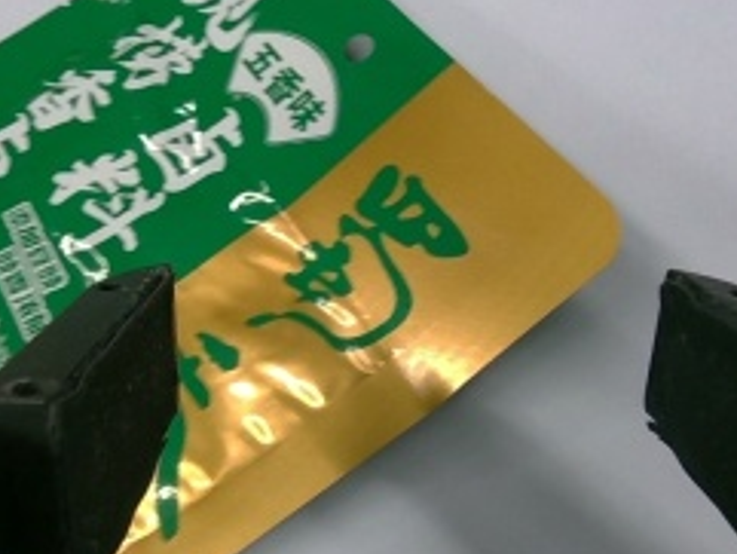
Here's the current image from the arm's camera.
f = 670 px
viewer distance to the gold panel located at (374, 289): 146 millimeters
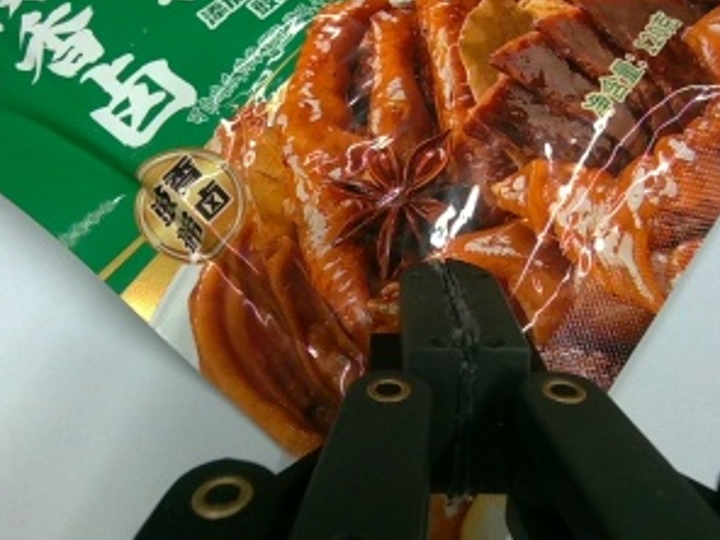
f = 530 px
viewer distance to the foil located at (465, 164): 118 millimeters
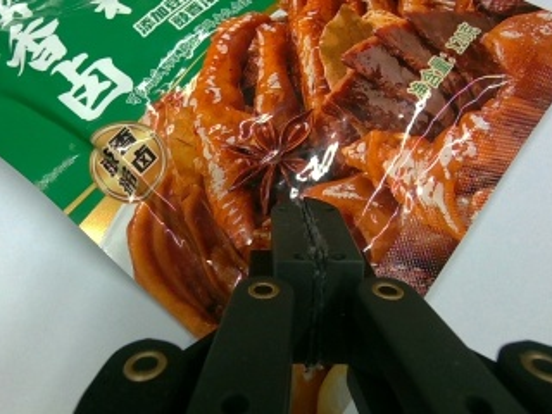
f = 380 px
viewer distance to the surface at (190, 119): 119 millimeters
